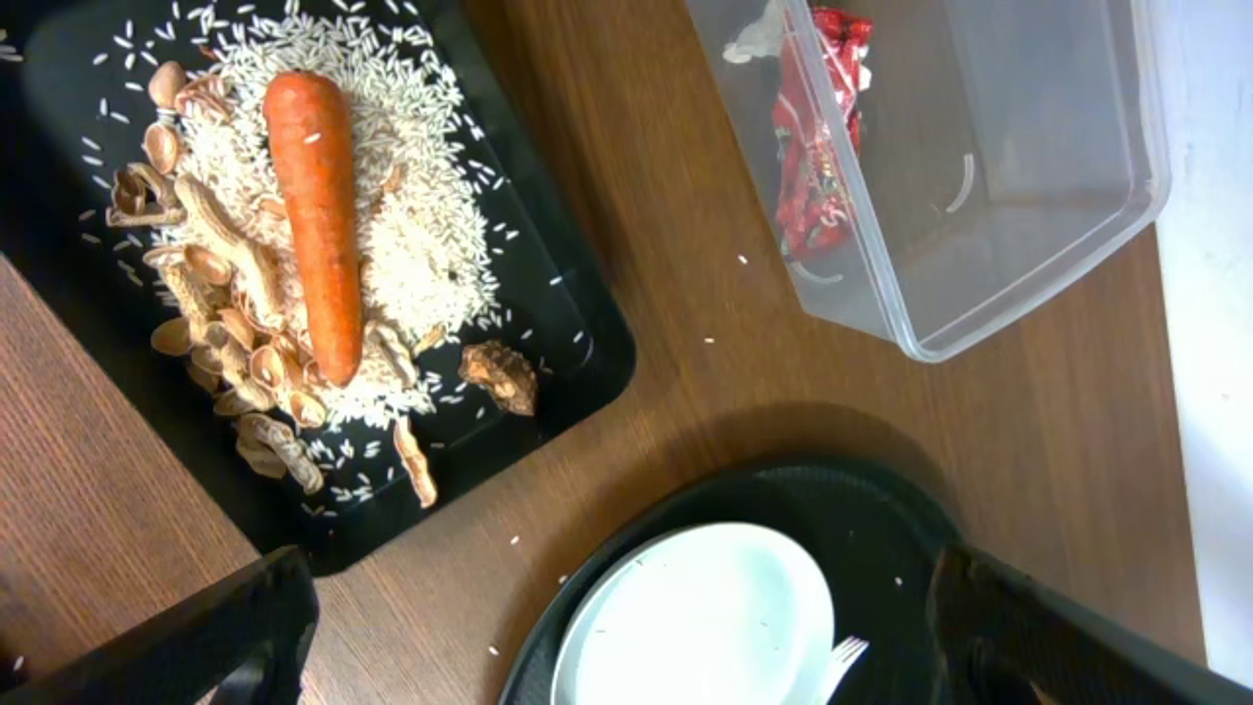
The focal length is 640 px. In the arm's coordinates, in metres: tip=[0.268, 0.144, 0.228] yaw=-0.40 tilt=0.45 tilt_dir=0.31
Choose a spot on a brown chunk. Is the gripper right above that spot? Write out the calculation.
Brown chunk: pixel (498, 371)
Going straight down, the gripper lands at: (461, 346)
Error right in the picture ≈ 0.015 m
Error up in the picture ≈ -0.010 m
Picture right, in the arm's axes = (cos(yaw), sin(yaw)) = (cos(-0.40), sin(-0.40)) = (0.921, -0.389)
Picture up, in the arm's axes = (-sin(yaw), cos(yaw)) = (0.389, 0.921)
Move = error right × picture right + error up × picture up = 0.015 × (0.921, -0.389) + (-0.010) × (0.389, 0.921) = (0.010, -0.015) m
Target = tip + move = (0.268, 0.144) + (0.010, -0.015) = (0.278, 0.129) m
Distance to move = √(0.010² + (-0.015)²) = 0.018 m
Lined up (within 0.02 m)? 0.018 < 0.02, so yes
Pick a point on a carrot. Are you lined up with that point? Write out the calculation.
Carrot: pixel (306, 104)
Going straight down, the gripper lands at: (461, 346)
Error right in the picture ≈ -0.060 m
Error up in the picture ≈ 0.104 m
Picture right, in the arm's axes = (cos(yaw), sin(yaw)) = (cos(-0.40), sin(-0.40)) = (0.921, -0.389)
Picture up, in the arm's axes = (-sin(yaw), cos(yaw)) = (0.389, 0.921)
Move = error right × picture right + error up × picture up = -0.060 × (0.921, -0.389) + 0.104 × (0.389, 0.921) = (-0.015, 0.119) m
Target = tip + move = (0.268, 0.144) + (-0.015, 0.119) = (0.253, 0.263) m
Distance to move = √((-0.015)² + 0.119²) = 0.120 m
Lined up (within 0.02 m)? 0.120 ≥ 0.02, so no
